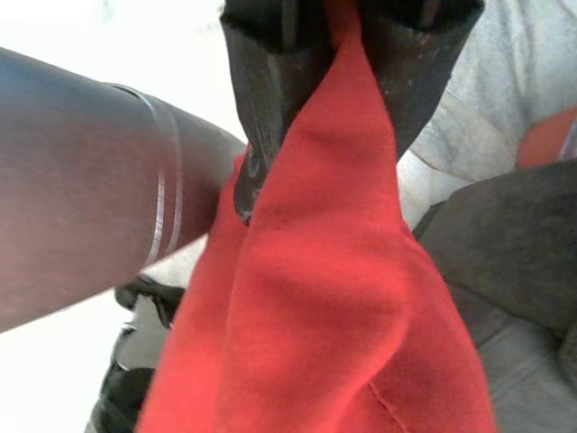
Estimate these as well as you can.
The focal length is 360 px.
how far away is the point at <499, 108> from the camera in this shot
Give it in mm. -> 747 millimeters
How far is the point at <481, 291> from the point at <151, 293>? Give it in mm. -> 490 millimeters
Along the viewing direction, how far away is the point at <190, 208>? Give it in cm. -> 16.0 centimeters
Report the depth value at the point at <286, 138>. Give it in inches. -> 2.3 inches
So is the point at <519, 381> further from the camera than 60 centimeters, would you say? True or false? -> False
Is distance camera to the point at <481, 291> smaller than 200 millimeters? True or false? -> False
